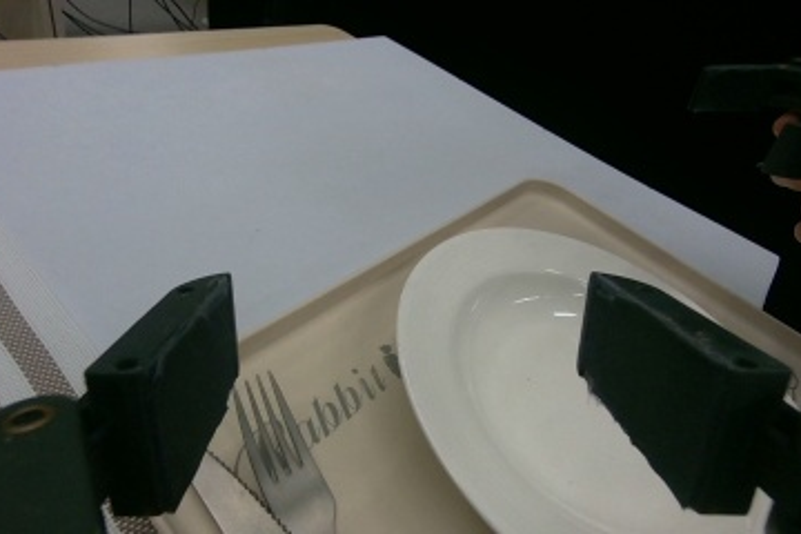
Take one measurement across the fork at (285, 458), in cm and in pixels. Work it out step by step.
Real size ≈ 2.1 cm
Opposite edges: (257, 473), (305, 449)
Apparent size = √((305 − 257)² + (473 − 449)²) = 54 px
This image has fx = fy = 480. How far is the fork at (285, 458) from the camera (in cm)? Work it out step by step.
Depth = focal length × real size ÷ apparent size = 480 × 2.1 ÷ 54 = 18.7 cm
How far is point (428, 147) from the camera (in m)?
0.436
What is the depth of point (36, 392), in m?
0.191
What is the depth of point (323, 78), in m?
0.488
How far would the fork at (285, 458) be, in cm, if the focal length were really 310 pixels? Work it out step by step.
Depth = focal length × real size ÷ apparent size = 310 × 2.1 ÷ 54 = 12.1 cm
